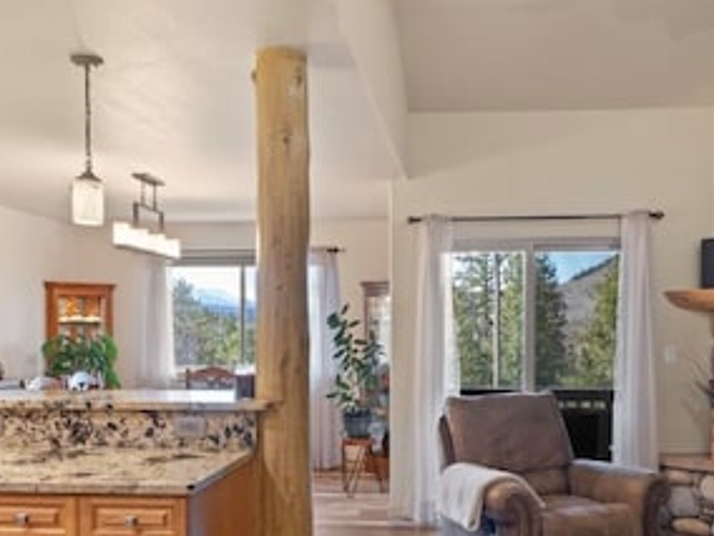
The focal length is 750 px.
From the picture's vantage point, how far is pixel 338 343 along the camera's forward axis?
6.55 meters

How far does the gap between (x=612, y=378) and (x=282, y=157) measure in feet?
10.5

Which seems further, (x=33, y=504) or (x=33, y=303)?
(x=33, y=303)

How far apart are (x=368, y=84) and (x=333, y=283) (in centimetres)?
406

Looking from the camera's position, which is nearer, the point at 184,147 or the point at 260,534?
the point at 260,534

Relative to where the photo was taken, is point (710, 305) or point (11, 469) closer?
point (11, 469)

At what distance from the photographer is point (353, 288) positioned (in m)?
7.59

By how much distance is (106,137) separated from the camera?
4756 millimetres

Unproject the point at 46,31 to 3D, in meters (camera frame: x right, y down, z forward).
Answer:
(-1.18, -0.89, 3.11)

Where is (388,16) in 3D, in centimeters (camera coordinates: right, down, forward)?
(18, -133, 422)

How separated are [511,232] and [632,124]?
1.09 m

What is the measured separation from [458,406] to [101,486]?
2.26m

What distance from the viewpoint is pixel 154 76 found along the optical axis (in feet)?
11.8

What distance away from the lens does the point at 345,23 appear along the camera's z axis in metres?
2.94

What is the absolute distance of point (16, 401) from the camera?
298cm

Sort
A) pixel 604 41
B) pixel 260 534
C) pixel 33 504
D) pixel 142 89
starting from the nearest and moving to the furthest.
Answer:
pixel 33 504, pixel 260 534, pixel 142 89, pixel 604 41

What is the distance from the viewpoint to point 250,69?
342 cm

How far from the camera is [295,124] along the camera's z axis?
9.95ft

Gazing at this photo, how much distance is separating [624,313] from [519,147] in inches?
53.4

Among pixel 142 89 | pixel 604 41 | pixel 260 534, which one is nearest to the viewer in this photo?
pixel 260 534

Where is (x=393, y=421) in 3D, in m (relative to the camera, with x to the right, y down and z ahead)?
(0.27, 1.10, 5.25)

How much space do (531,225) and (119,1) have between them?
3252 mm

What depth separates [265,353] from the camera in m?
2.94
